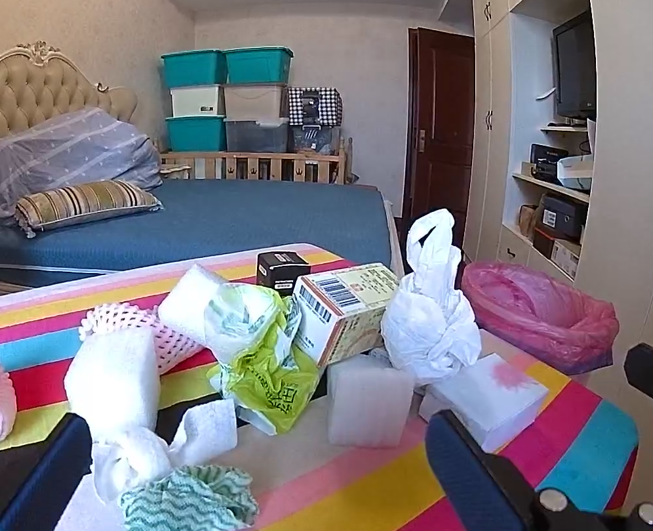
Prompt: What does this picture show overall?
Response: A bedroom seen from a gripper camera, with a striped table covered in bags, boxes, cloths and packing foam in front of a blue-covered bed.

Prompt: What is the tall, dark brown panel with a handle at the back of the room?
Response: A door

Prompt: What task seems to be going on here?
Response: Apparently tidying up a cluttered table

Prompt: Guess how far point (341, 51) is from the lens. Round it.
Response: around 3.9m

